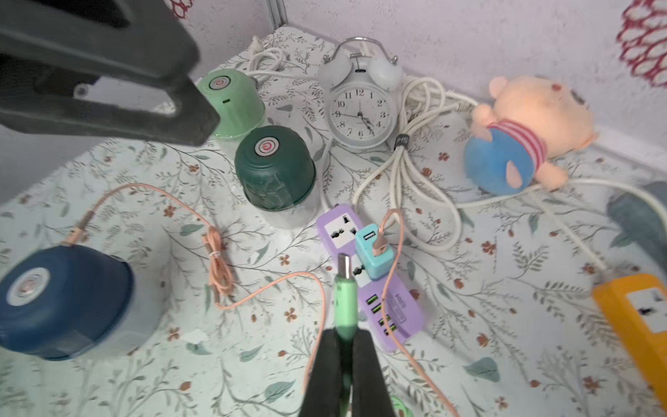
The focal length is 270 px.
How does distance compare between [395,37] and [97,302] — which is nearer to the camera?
[97,302]

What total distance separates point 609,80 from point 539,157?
0.182 metres

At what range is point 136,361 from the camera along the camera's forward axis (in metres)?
0.312

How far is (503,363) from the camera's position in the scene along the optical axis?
0.269 m

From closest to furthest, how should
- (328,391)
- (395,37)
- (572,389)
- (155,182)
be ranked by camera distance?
(328,391) < (572,389) < (155,182) < (395,37)

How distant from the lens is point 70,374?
12.35 inches

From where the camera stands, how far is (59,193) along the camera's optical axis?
0.448m

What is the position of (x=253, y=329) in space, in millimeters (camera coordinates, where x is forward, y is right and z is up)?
(314, -89, -125)

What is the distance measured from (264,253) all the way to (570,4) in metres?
0.506

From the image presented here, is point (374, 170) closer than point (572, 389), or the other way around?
point (572, 389)

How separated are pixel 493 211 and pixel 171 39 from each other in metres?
0.380

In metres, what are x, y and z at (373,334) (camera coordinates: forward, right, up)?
(0.294, 0.044, -0.125)

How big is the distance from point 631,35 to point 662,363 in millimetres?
350

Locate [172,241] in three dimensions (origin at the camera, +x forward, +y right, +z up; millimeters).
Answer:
(382, -219, -40)

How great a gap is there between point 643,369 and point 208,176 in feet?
1.822

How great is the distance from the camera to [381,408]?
64 millimetres

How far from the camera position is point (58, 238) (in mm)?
405

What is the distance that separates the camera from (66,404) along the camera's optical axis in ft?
0.983

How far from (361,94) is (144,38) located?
0.310m

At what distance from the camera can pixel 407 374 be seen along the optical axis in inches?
10.82

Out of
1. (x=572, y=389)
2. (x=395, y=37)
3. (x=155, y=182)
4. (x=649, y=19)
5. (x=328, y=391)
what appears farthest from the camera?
(x=395, y=37)

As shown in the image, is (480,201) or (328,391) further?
(480,201)

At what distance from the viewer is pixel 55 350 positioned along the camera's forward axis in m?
0.246
